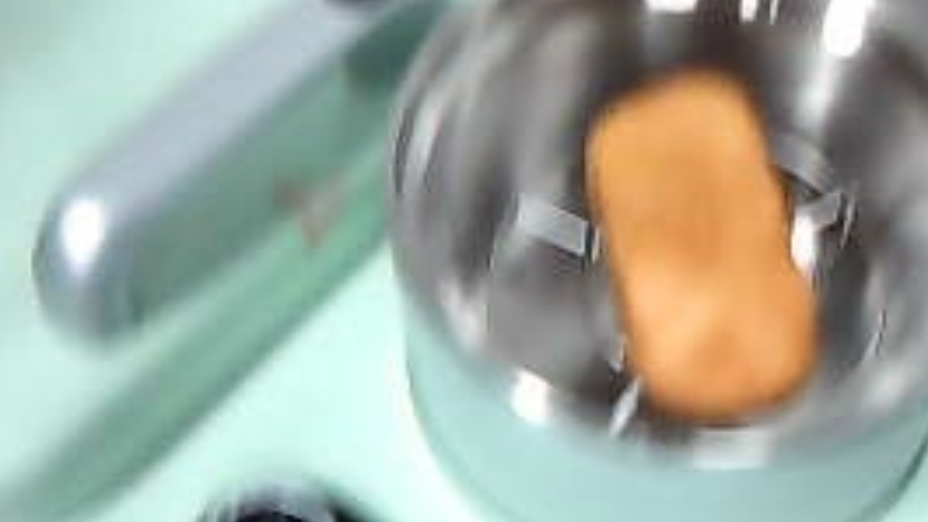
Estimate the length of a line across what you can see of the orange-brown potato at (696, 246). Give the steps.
Real size ≈ 4.5 cm
Endpoints: (612, 267), (789, 225)
Apparent size = √((789 - 612)² + (267 - 225)²) = 182 px
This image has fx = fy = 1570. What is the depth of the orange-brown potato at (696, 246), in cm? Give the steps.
Depth = focal length · real size / apparent size = 1570 · 4.5 / 182 = 38.8 cm
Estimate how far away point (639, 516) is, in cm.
38.2
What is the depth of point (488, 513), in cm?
42.1
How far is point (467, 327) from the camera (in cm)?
35.6
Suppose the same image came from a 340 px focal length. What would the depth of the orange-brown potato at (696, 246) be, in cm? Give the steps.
Depth = focal length · real size / apparent size = 340 · 4.5 / 182 = 8.4 cm
